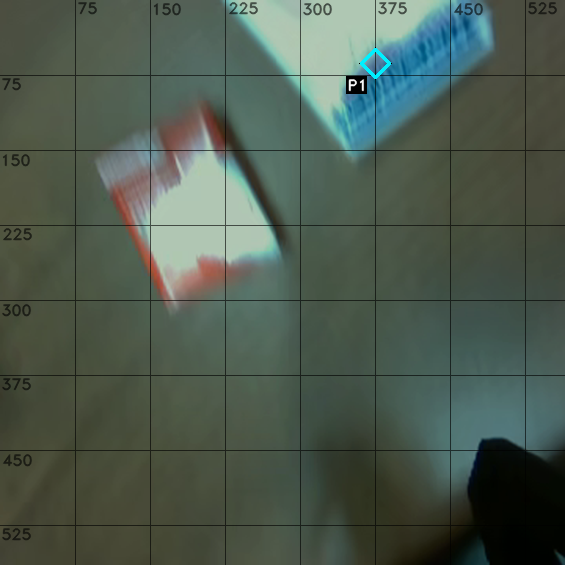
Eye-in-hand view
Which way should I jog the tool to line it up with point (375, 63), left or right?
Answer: The answer is right.
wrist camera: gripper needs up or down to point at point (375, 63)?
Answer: Up, in its own frame.
